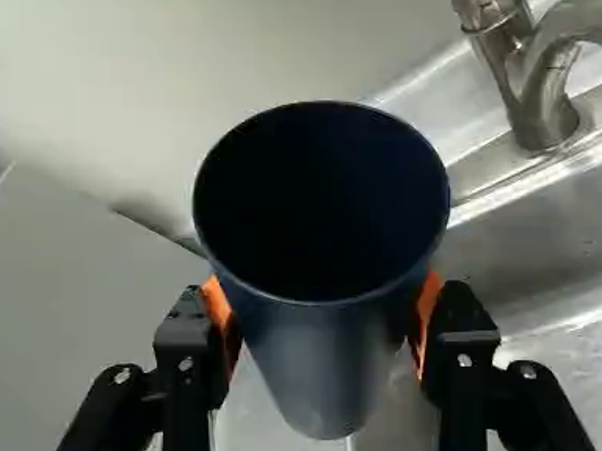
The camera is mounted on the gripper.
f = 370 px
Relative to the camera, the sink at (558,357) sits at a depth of 44.1 cm.
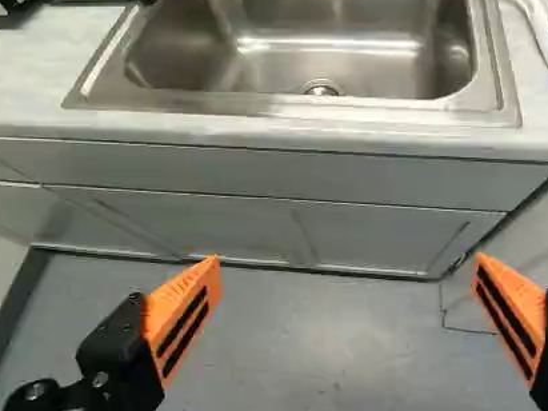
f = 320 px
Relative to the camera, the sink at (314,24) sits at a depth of 74.4 cm.
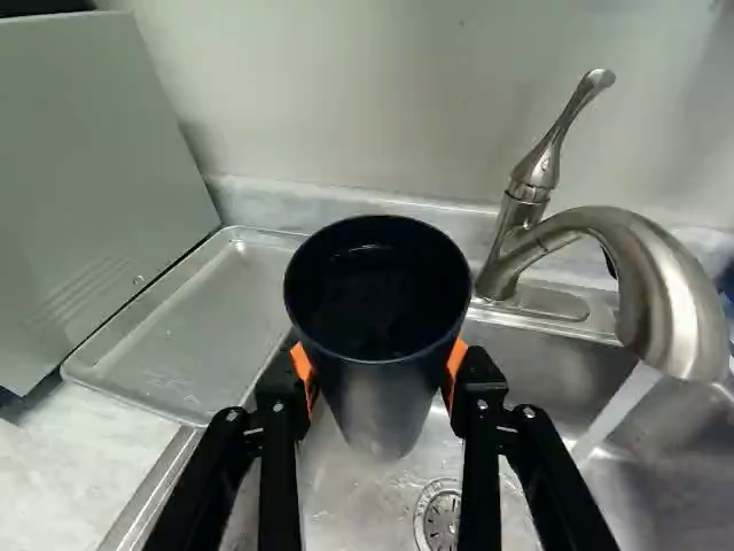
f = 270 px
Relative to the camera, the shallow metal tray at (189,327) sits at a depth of 37.4 cm.
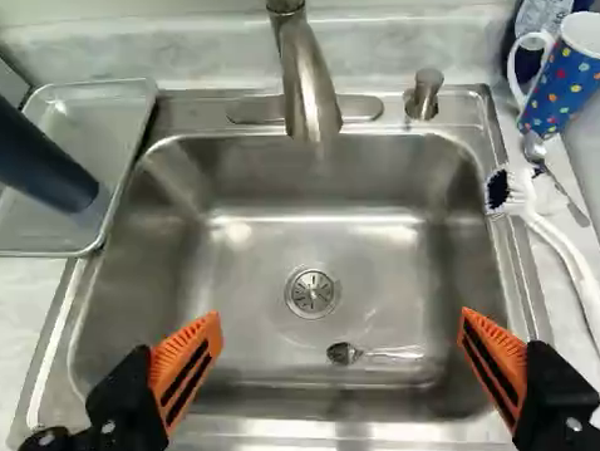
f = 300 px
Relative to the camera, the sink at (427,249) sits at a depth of 56.7 cm.
